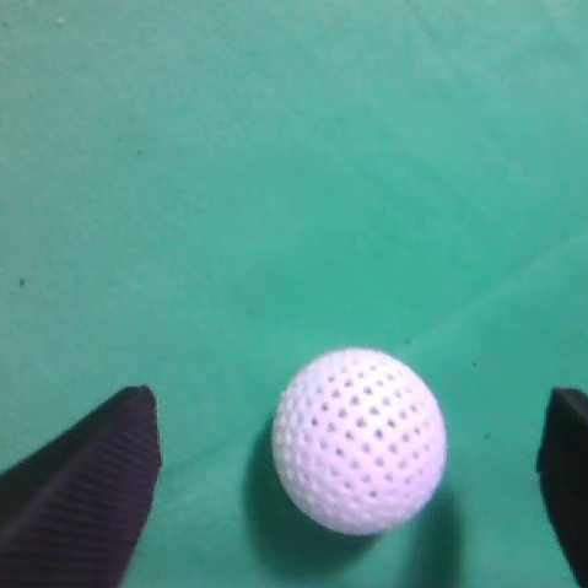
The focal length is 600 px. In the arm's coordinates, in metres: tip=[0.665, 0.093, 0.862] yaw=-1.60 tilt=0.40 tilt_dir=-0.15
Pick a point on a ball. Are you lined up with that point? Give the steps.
Ball: at (361, 438)
Going straight down, the gripper lands at: (354, 430)
Error right in the image: about 0.001 m
Error up in the image: about -0.002 m
Image right, in the arm's axes = (cos(yaw), sin(yaw)) = (cos(-1.60), sin(-1.60)) = (-0.029, -1.000)
Image up, in the arm's axes = (-sin(yaw), cos(yaw)) = (1.000, -0.029)
Move = error right * image right + error up * image up = 0.001 * (-0.029, -1.000) + (-0.002) * (1.000, -0.029) = (-0.002, -0.001) m
Target = tip + move = (0.665, 0.093) + (-0.002, -0.001) = (0.663, 0.092) m
Distance to move = sqrt((-0.002)^2 + (-0.001)^2) = 0.002 m
Lined up (within 0.02 m)? 0.002 < 0.02, so yes
